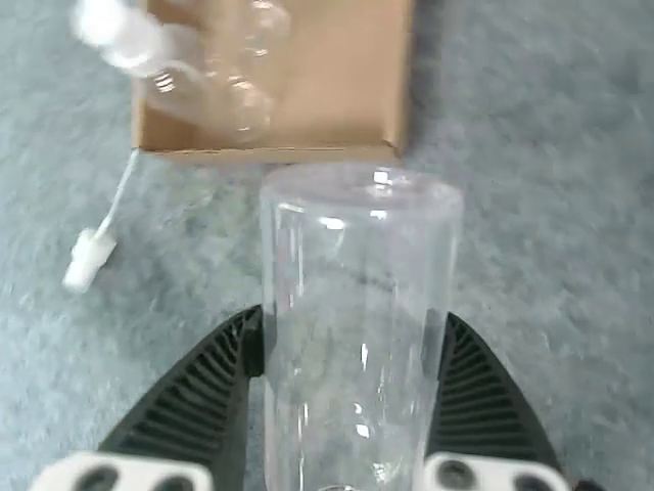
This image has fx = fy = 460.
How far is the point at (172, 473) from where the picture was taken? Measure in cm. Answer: The point at (172, 473) sits about 7 centimeters away.
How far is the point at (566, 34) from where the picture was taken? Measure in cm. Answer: The point at (566, 34) sits about 26 centimeters away.
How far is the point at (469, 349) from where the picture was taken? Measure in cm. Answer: The point at (469, 349) sits about 11 centimeters away.
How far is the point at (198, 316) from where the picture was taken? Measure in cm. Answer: The point at (198, 316) sits about 32 centimeters away.
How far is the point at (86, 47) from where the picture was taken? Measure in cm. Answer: The point at (86, 47) sits about 34 centimeters away.
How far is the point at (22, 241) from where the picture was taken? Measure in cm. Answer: The point at (22, 241) sits about 35 centimeters away.
